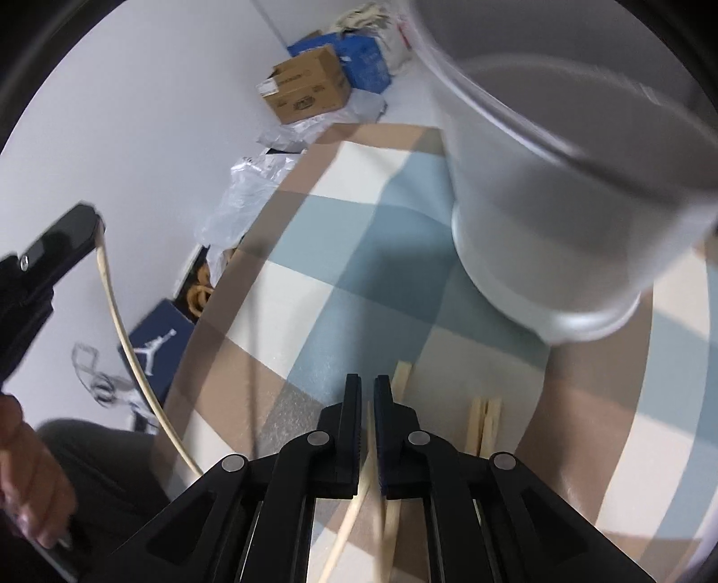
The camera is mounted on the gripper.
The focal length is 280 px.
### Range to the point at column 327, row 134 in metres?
0.219 m

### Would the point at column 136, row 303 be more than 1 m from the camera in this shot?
No

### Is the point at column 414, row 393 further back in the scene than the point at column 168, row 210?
No

